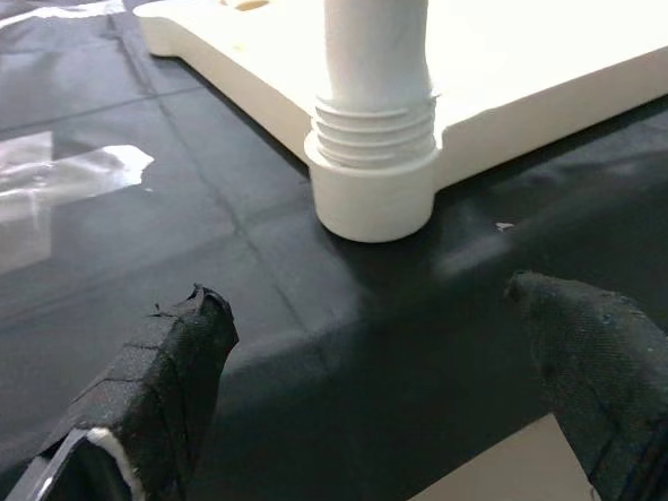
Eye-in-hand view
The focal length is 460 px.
In this image, the depth of the point at (340, 74) is roughly six inches.
Comparing how far the point at (164, 419) and the point at (345, 295) are from the camera, the nearer is the point at (164, 419).
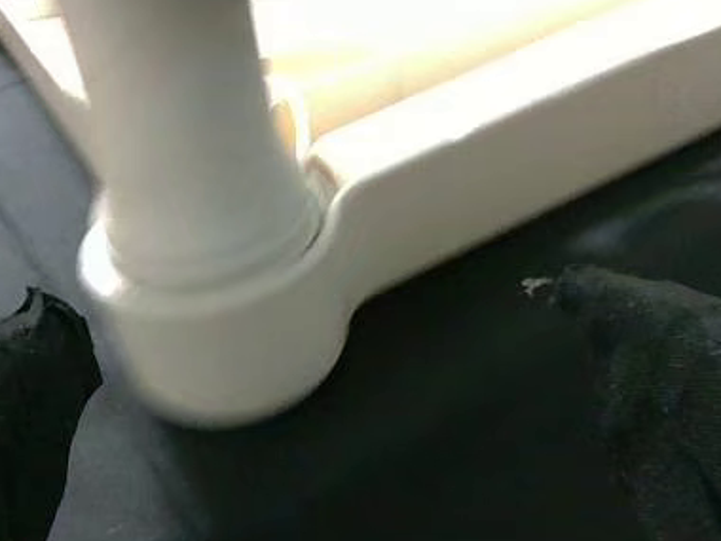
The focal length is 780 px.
In this image, the depth of the point at (636, 209) is roughly nine inches.
Comparing how far the point at (363, 202) and the point at (42, 198) are from the camera, the nearer is the point at (363, 202).
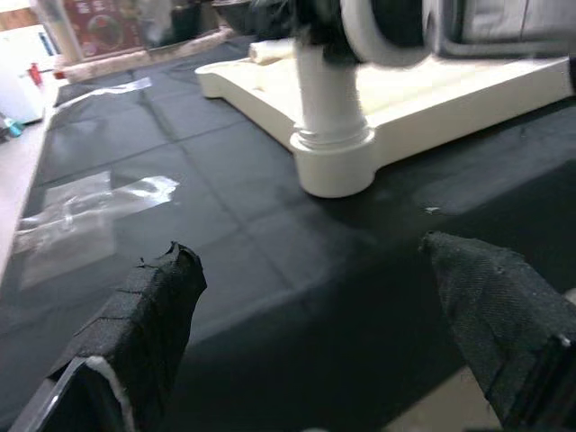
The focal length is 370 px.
In this image, the depth of the point at (141, 329) is roughly three inches.
Comparing how far the point at (159, 309) and the point at (392, 266) are from the camera, the nearer is the point at (159, 309).
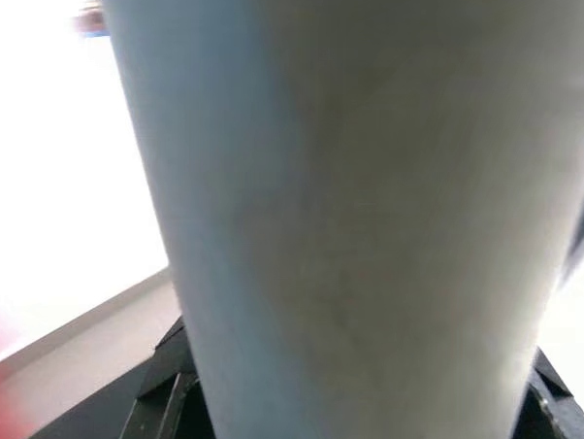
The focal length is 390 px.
In this image, the depth of the point at (441, 306) is roughly two inches.
